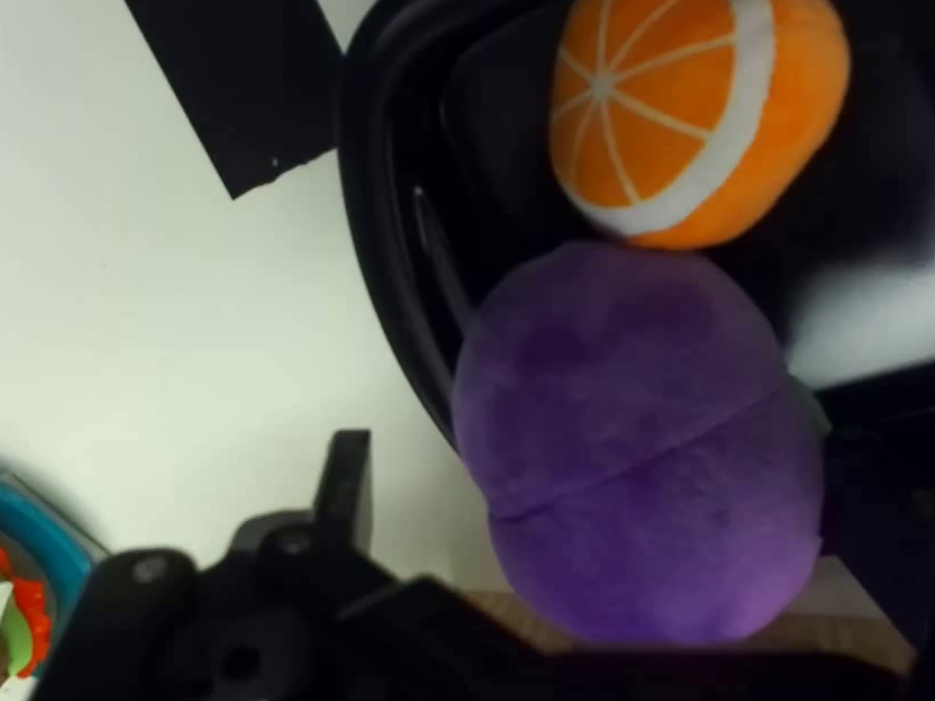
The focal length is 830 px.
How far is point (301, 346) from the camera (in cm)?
24.8
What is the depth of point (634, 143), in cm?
14.5
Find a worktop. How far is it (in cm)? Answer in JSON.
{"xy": [77, 316], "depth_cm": 27.0}
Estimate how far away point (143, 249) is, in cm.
25.0
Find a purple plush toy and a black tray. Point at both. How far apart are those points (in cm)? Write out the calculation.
Purple plush toy: at (635, 440), depth ≈ 14.6 cm
Black tray: at (370, 187), depth ≈ 18.4 cm
Offset across the image ≈ 7.2 cm
Depth offset = 18.4 - 14.6 = 3.8 cm
Distance = √(offset across the image² + depth offset²) = √(7.2² + 3.8²) = 8.1 cm
